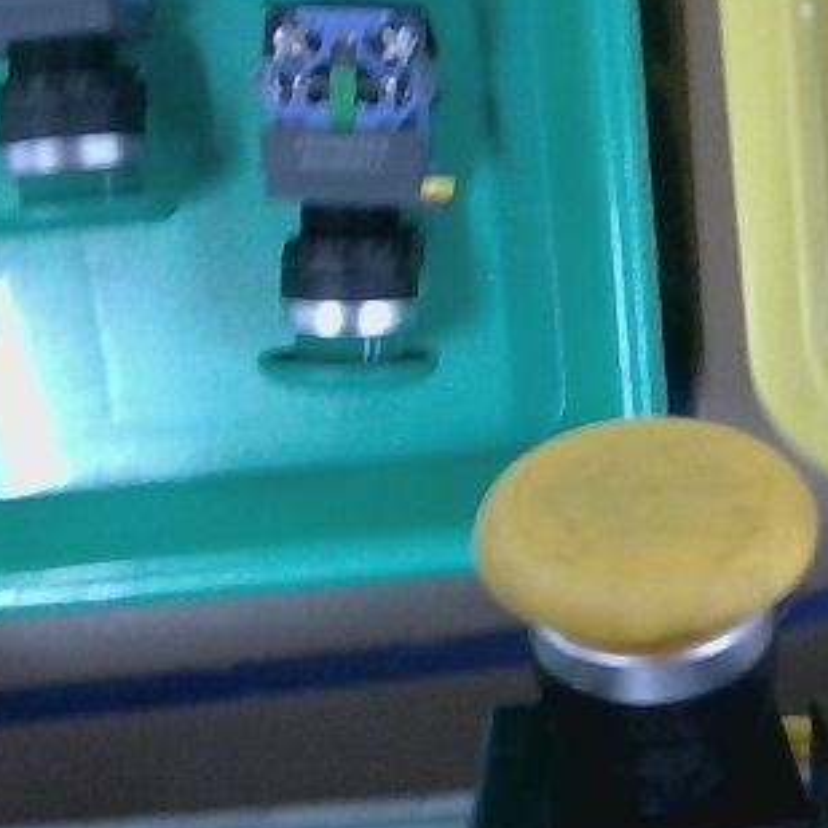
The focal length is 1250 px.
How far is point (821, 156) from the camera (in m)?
0.308
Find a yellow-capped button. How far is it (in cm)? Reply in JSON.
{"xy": [639, 537], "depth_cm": 14.0}
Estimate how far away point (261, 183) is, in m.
0.314
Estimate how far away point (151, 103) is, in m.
0.310
